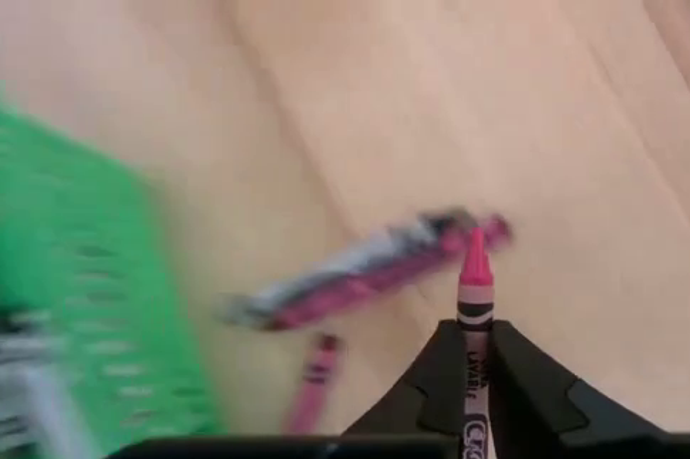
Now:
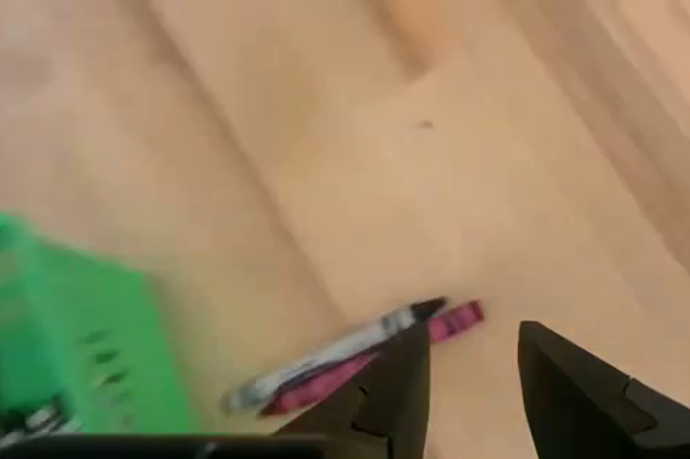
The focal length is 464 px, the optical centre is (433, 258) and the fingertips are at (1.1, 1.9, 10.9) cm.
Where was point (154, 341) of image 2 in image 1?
[150, 250]
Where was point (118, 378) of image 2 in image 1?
[108, 287]
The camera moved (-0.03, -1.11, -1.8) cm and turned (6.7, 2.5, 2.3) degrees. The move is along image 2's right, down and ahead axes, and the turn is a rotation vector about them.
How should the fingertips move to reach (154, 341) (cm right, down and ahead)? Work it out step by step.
Match in image 1: (150, 250)
Lens distortion: small
Corrected for the turn = (150, 250) rotated by (-6.7, -2.5, -2.3) degrees = (121, 317)
Disparity in x = 121 - 154 = -33 px
Pixels from centre = 121 - 433 = -312 px
Depth = (focal length · move right - pixels from centre · move ahead) / disparity = (464 · (-0.03) - (-312) · (-1.8)) / (-33) = (-13.92 - 561.6) / (-33) = -575.52 / (-33) = 17.4 cm
Right of the camera ≈ -10.6 cm
Down from the camera ≈ 3.2 cm
From the fingertips = (right, down, depth) - fingertips = (-10.6, 3.2, 17.4) - (1.1, 1.9, 10.9) = (-11.7, 1.3, 6.5) cm
If I closed now, would that point be between the fingertips? no
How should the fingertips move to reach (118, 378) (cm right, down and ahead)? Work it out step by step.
Match in image 1: (108, 287)
Lens distortion: small
Corrected for the turn = (108, 287) rotated by (-6.7, -2.5, -2.3) degrees = (74, 358)
Disparity in x = 74 - 118 = -44 px
Pixels from centre = 74 - 433 = -359 px
Depth = (focal length · move right - pixels from centre · move ahead) / disparity = (464 · (-0.03) - (-359) · (-1.8)) / (-44) = (-13.92 - 646.2) / (-44) = -660.12 / (-44) = 15.0 cm
Right of the camera = (x - centre x) · depth / focal length = (118 - 433) · 15.0 / 464 = -10.2 cm
Down from the camera = (y - centre y) · depth / focal length = (378 - 258) · 15.0 / 464 = 3.9 cm
From the fingertips = (right, down, depth) - fingertips = (-10.2, 3.9, 15.0) - (1.1, 1.9, 10.9) = (-11.3, 2.0, 4.1) cm
If I closed now, would that point be between the fingertips? no
